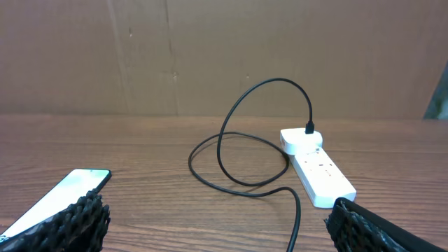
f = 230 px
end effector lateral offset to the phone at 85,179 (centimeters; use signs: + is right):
-23.5
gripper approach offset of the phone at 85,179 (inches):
9.4
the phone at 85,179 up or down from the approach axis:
down
